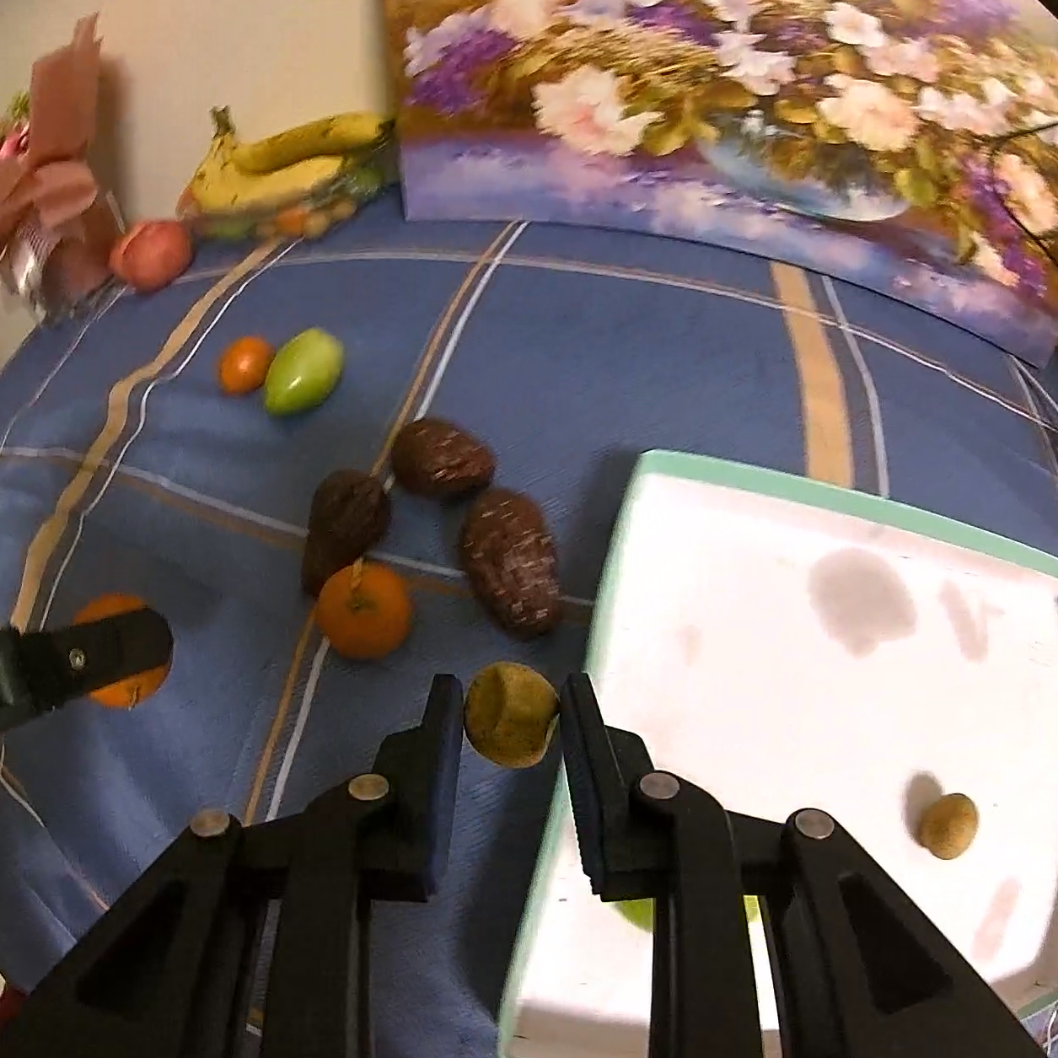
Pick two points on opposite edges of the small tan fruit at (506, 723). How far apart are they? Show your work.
Real span ≈ 2.5 cm
Edges: (496, 763), (522, 665)
Span in pixels = √((522 − 496)² + (763 − 665)²) = 101 px
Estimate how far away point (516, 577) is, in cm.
18.1
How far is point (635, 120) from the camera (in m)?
0.25
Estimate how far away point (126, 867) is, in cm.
15.0
